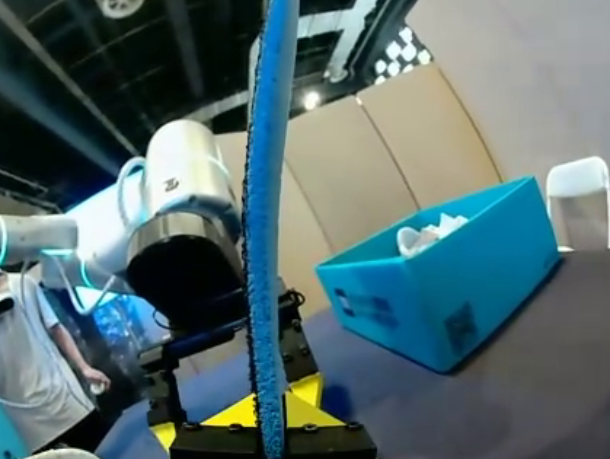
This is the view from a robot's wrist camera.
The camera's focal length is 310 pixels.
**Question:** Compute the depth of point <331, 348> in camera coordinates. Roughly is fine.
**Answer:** 0.54 m.

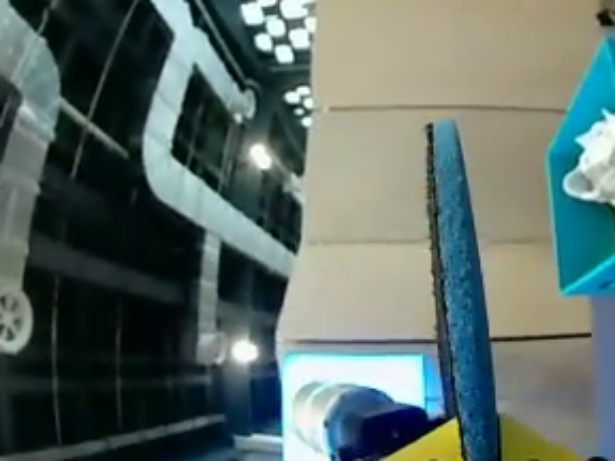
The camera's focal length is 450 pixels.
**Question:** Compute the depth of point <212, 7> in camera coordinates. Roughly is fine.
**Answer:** 5.30 m.

